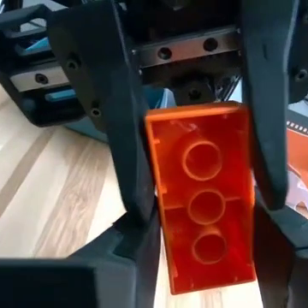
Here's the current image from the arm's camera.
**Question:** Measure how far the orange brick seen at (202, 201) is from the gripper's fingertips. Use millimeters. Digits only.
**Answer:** 18

